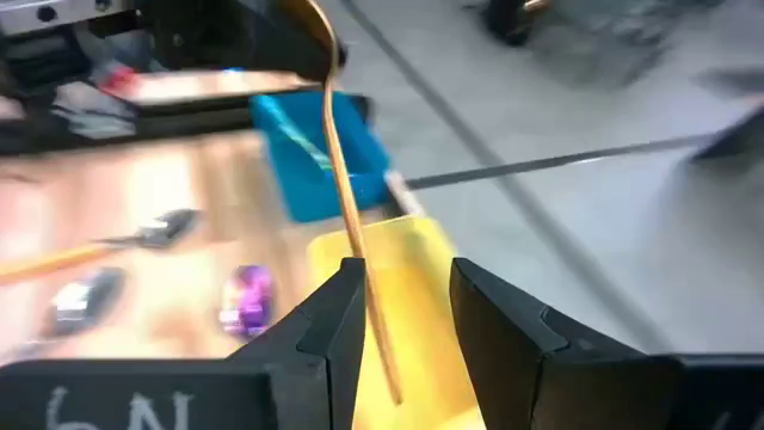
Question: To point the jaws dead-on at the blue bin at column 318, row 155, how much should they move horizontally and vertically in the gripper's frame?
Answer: left: 93 mm; down: 58 mm

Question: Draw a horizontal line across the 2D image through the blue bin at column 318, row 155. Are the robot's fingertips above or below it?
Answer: below

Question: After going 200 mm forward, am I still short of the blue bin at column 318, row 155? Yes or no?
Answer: yes

